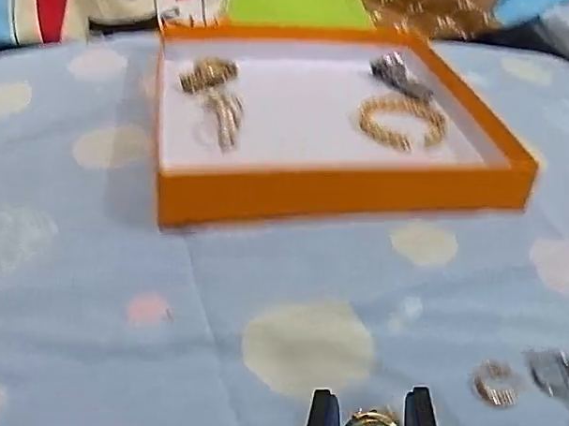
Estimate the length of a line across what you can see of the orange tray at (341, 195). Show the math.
Physical size ≈ 21.6 cm
Edges: (156, 129), (498, 116)
Size in the image = sqrt((498 - 156)^2 + (129 - 116)^2) = 342 px
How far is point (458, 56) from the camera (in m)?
0.508
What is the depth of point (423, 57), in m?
0.440
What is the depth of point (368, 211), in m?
0.298
